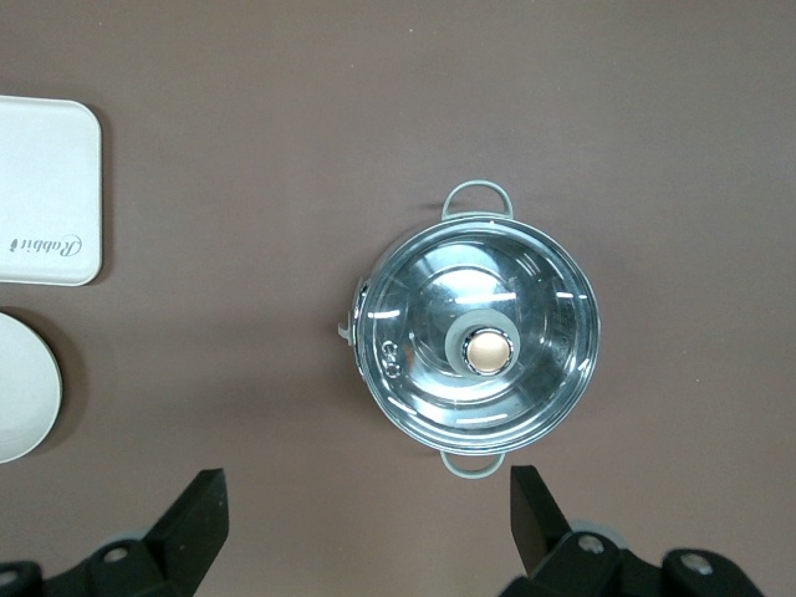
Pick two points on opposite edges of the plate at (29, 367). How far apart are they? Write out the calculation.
Physical size ≈ 15.3 cm
Edges: (31, 330), (31, 450)
Size in the image = 450 - 330 = 120 px
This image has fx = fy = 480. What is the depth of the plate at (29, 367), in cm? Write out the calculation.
Depth = focal length · physical size / size in the image = 480 · 15.3 / 120 = 61.2 cm
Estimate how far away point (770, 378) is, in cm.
61.3
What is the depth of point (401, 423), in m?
0.49
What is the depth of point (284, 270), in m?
0.60
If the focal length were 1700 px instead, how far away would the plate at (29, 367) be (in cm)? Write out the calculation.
Depth = focal length · physical size / size in the image = 1700 · 15.3 / 120 = 216.8 cm
